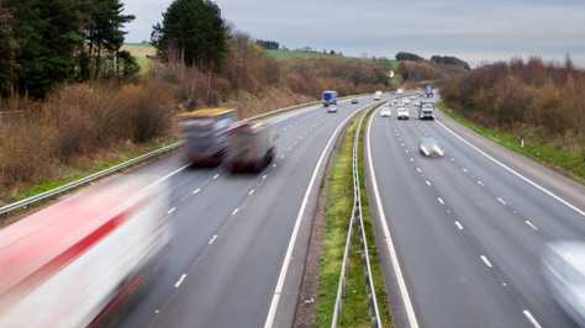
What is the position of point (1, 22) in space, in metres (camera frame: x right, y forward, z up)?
(-19.98, 57.72, 9.74)

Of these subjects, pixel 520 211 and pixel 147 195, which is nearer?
pixel 147 195

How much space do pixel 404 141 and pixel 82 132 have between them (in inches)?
1158

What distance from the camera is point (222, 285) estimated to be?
830 inches

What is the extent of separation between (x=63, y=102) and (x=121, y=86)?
545 inches

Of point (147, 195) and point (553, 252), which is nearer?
point (553, 252)

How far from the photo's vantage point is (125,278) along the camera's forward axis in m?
18.7

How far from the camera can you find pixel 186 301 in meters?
19.6

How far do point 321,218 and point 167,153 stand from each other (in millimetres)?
24517

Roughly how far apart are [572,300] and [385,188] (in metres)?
22.3

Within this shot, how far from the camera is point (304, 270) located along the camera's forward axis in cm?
2267

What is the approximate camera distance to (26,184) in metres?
38.1

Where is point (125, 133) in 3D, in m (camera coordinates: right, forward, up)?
(-10.99, 54.32, 1.98)

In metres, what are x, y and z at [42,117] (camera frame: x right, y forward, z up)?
(-14.11, 47.02, 2.60)

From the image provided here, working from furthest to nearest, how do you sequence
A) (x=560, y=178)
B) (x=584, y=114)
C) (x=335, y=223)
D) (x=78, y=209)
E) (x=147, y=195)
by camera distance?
(x=584, y=114), (x=560, y=178), (x=335, y=223), (x=147, y=195), (x=78, y=209)

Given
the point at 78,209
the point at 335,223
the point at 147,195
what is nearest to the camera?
the point at 78,209

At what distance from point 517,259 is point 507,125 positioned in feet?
184

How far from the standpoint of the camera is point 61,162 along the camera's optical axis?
43.8 meters

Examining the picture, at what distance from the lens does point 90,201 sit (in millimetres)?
19509

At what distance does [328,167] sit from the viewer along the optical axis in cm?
4816

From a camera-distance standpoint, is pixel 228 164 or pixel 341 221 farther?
pixel 228 164

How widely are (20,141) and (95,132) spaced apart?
31.4ft

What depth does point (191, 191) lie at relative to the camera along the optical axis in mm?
37701
